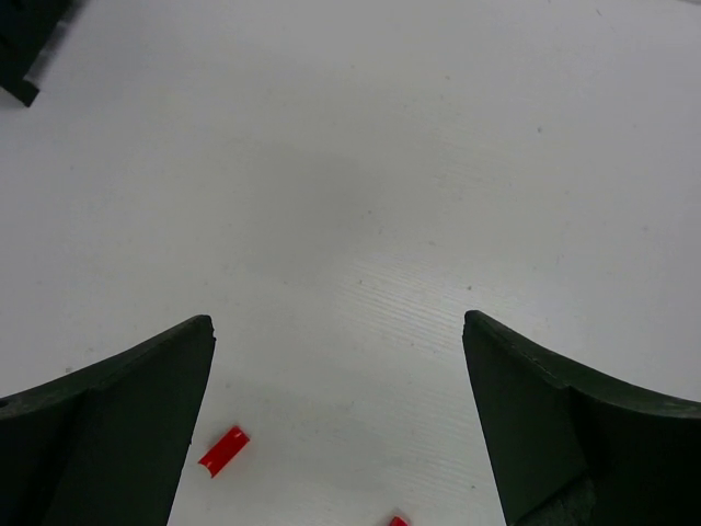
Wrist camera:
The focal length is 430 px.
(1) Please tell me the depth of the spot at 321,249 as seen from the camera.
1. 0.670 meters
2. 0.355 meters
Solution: 2
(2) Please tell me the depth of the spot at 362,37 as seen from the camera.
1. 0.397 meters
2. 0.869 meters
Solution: 1
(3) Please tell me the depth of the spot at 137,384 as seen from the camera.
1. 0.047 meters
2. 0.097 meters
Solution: 2
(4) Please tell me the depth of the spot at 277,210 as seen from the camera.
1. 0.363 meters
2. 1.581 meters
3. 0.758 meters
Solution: 1
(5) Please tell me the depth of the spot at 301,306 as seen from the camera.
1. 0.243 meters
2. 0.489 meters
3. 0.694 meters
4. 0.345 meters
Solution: 4
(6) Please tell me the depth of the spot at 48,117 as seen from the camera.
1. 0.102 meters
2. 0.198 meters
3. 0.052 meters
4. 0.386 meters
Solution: 4
